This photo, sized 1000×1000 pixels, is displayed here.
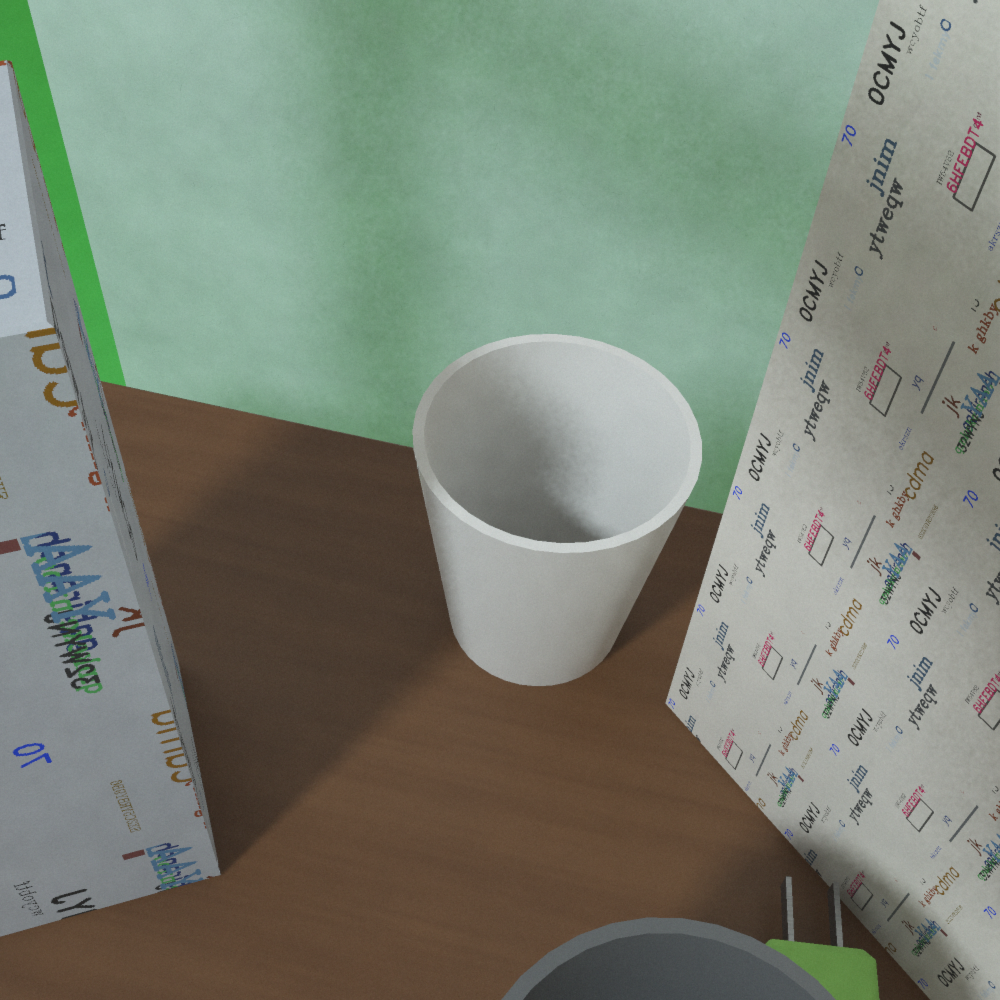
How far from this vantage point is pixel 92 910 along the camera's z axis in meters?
0.339

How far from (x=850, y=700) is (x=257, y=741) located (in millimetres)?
170

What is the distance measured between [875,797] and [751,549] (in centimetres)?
6.8

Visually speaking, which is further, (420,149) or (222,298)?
(222,298)

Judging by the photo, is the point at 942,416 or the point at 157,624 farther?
the point at 157,624

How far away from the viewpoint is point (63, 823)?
29.9 cm

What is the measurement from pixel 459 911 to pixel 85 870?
9.7 cm

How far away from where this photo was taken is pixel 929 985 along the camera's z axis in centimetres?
33.2

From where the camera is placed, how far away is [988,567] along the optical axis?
0.805 ft

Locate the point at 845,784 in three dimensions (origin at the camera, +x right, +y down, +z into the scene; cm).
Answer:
(8.7, 7.2, 32.3)

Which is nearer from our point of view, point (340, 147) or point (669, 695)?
point (669, 695)

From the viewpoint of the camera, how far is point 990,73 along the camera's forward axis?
197 mm

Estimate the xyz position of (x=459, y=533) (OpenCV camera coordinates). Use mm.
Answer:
(-10, 9, 328)

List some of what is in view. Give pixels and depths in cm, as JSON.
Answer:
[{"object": "cup", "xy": [555, 479], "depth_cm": 39.7}]

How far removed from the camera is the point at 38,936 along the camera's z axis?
1.098 feet

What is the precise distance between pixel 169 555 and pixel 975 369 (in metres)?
0.269

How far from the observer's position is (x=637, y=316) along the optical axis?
0.829 metres

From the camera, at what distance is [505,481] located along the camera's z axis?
0.395m
